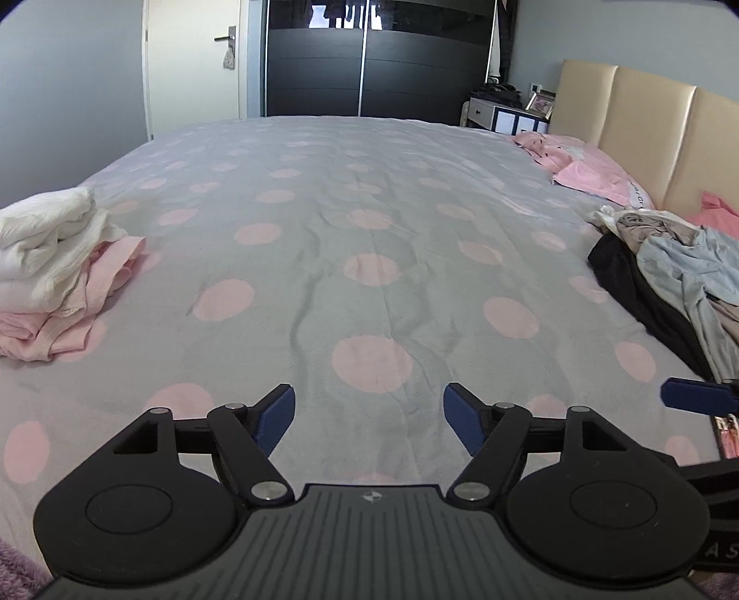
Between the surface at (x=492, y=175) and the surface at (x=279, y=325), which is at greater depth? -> The surface at (x=492, y=175)
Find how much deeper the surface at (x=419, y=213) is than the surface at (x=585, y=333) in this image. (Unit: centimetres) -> 22.0 centimeters
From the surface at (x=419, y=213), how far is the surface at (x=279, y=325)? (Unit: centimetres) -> 35.9 centimeters
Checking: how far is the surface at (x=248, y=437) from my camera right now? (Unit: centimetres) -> 8.0 centimeters
